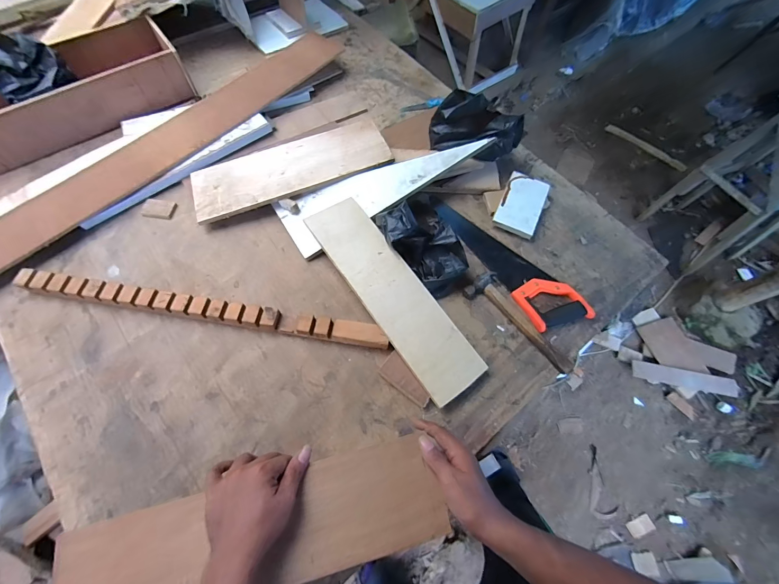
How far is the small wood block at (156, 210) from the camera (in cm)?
77.4
